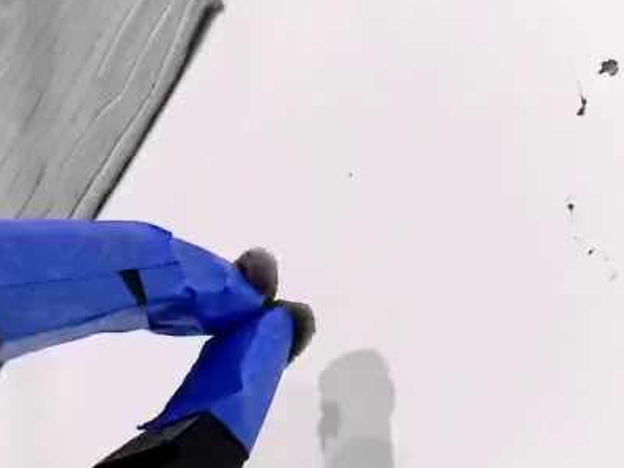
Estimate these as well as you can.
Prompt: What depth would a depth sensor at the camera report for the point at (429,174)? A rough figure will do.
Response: Depth: 163 millimetres.

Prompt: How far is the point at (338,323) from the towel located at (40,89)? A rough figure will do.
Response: It's about 247 millimetres.

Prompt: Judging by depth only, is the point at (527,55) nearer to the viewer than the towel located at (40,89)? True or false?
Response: True

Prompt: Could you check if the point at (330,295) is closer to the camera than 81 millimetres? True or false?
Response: False

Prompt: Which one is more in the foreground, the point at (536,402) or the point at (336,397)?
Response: The point at (536,402) is in front.

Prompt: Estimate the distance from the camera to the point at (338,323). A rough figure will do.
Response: Roughly 167 millimetres from the viewpoint.

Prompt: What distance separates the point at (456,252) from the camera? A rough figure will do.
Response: It's roughly 150 millimetres from the lens.

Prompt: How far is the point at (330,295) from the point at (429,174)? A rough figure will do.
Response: It comes to 37 millimetres.

